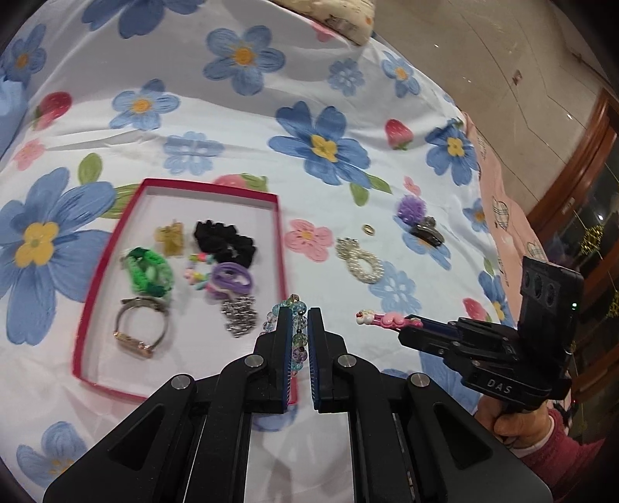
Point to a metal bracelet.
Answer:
[141,328]

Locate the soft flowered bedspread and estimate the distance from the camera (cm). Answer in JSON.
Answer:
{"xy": [231, 127], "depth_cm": 42.7}

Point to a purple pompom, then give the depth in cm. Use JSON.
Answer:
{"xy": [411, 207], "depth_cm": 51.1}

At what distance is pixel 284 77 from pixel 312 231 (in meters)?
0.38

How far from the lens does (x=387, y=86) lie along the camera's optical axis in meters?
0.53

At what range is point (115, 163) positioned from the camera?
0.29 metres

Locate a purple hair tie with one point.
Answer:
[231, 276]

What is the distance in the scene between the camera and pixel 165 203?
30.6cm

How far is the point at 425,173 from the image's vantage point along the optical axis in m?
0.68

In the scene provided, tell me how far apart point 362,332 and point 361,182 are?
374 mm

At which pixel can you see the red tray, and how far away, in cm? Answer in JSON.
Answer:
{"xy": [276, 248], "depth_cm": 31.5}

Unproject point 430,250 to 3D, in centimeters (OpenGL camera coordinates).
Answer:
(29.5, 0.9, -47.4)

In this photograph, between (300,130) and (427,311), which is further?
(300,130)

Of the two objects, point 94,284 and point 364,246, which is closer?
point 94,284

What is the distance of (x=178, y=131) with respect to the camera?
0.36m

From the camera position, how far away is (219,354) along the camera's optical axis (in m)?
0.21

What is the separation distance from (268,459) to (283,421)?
0.138 feet

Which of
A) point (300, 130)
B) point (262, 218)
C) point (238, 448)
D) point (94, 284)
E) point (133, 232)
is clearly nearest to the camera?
point (238, 448)

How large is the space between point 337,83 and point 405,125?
0.898 feet

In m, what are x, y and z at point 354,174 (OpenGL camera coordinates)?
(0.133, 0.191, -0.538)

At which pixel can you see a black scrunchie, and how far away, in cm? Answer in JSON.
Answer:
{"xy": [224, 242], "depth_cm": 27.6}

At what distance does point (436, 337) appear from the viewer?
161 millimetres

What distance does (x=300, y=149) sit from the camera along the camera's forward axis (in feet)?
1.64
